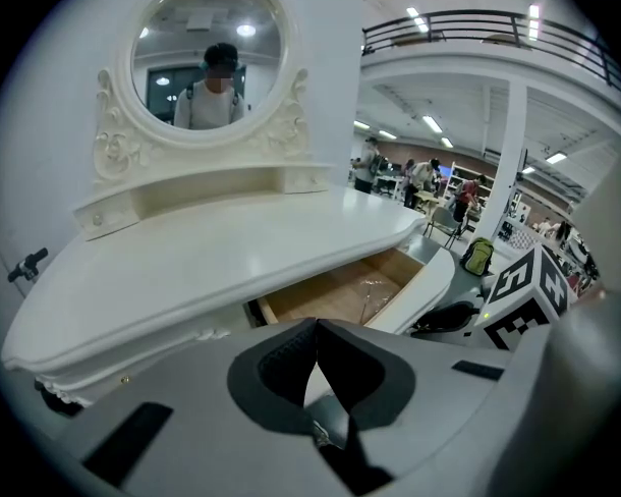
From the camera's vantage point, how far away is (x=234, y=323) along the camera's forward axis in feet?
0.589

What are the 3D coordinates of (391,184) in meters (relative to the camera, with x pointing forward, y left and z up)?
(4.781, -2.860, 2.245)

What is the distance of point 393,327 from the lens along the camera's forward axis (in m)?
0.153

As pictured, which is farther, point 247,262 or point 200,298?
point 247,262

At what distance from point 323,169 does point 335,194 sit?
0.290 feet

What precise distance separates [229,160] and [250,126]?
118mm

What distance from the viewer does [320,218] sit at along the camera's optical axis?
29.6 cm

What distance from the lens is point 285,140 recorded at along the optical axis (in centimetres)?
44.0

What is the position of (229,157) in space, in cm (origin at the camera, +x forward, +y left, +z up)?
(37.7, 23.7, 26.4)

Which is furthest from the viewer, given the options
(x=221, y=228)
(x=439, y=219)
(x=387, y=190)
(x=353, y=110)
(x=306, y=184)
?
(x=387, y=190)

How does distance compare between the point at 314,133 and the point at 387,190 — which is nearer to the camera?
the point at 314,133

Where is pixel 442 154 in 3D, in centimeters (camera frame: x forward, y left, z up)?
(374.1, -455.3, 323.3)

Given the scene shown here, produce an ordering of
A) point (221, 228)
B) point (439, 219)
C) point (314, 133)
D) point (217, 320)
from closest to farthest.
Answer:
point (217, 320) < point (221, 228) < point (314, 133) < point (439, 219)

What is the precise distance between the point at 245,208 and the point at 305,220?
0.148 meters

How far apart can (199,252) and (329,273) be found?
27.5 centimetres

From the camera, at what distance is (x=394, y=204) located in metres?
0.453

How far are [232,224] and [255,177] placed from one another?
242mm

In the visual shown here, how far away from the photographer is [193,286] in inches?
5.19

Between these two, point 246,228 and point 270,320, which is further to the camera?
point 246,228

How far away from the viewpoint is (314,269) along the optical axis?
0.185 m

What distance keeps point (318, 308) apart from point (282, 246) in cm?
15.2

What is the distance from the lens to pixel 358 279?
0.355 meters

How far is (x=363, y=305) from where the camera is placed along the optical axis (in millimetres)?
296
